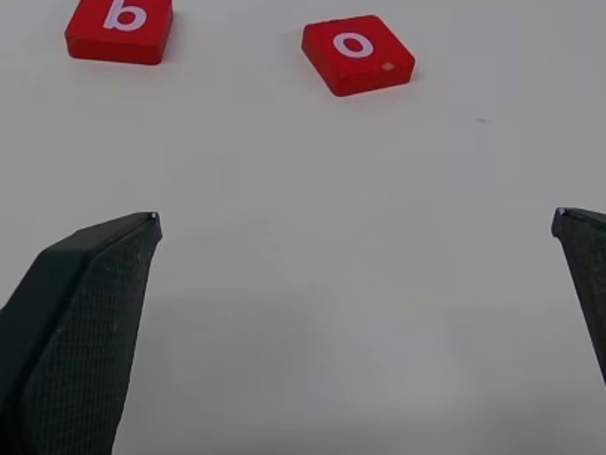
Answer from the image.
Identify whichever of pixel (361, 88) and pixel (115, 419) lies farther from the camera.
Pixel (361, 88)
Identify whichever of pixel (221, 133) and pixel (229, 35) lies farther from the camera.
Pixel (229, 35)
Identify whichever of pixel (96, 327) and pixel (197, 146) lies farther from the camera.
Pixel (197, 146)
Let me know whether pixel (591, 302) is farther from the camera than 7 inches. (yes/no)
No
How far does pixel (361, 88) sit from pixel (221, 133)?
Around 2.1 inches
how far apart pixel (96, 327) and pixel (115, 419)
Around 0.6 inches
